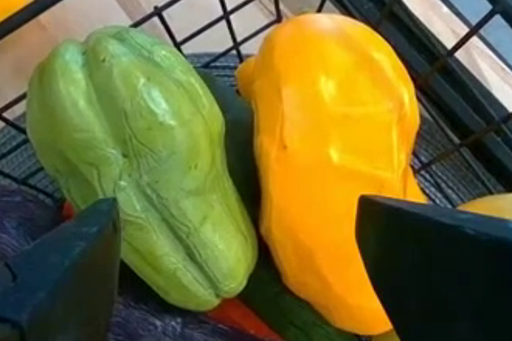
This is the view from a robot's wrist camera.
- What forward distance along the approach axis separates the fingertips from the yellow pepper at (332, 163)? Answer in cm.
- Around 5.4 cm to go.
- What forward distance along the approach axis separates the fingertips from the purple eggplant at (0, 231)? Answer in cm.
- Around 6.3 cm to go.
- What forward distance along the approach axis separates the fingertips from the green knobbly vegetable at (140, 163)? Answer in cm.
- Around 4.5 cm to go.
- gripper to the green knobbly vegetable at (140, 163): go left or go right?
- Should be left.
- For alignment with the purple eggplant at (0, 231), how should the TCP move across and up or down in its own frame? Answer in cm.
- Shift 8.2 cm to the left and 4.3 cm down.
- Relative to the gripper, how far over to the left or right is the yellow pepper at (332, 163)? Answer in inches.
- Should be 1.3 in to the right.
